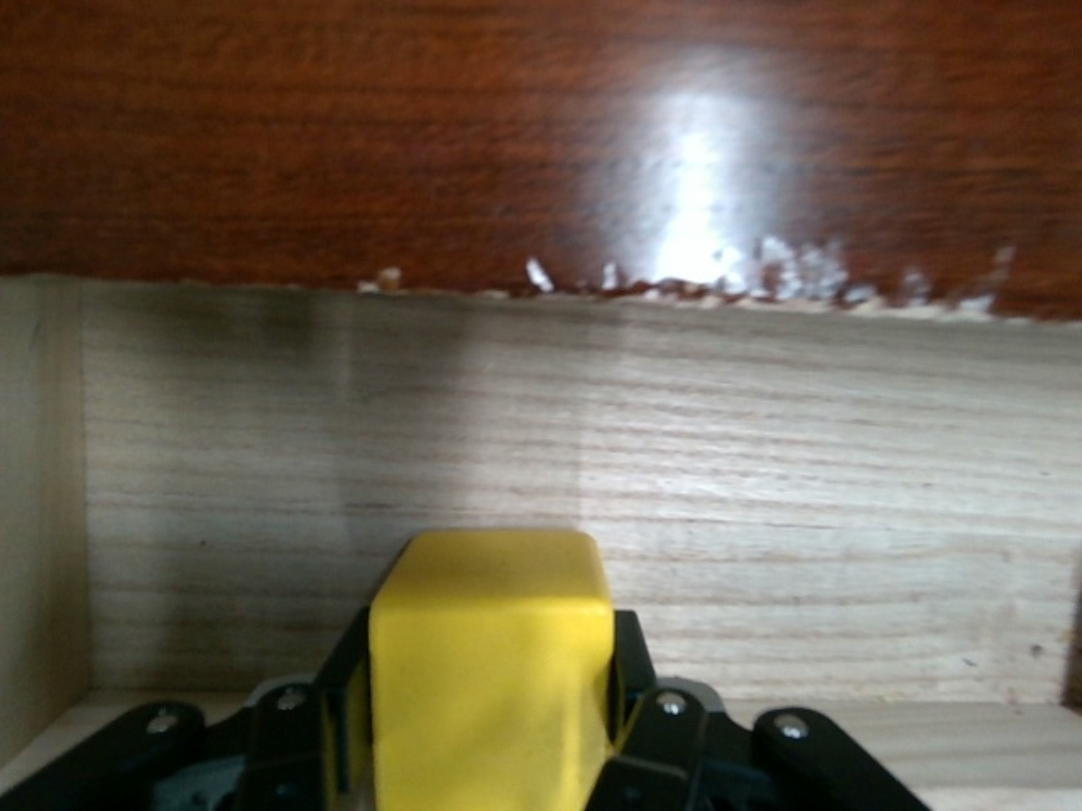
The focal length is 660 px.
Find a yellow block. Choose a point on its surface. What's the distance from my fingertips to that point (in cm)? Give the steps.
Where the fingertips would meet: at (502, 646), depth ≈ 16.4 cm
Yellow block: at (491, 642), depth ≈ 13.2 cm
Ahead = object depth - fingertip depth = 13.2 - 16.4 = -3.2 cm
Right of the fingertips ≈ 0.0 cm
Down from the fingertips ≈ -1.2 cm
Total distance = √(ahead² + right² + down²) = √((-3.2)² + 0.0² + (-1.2)²) = 3.4 cm
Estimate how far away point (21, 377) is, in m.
0.154
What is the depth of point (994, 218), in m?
0.100
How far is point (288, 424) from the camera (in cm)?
18.0
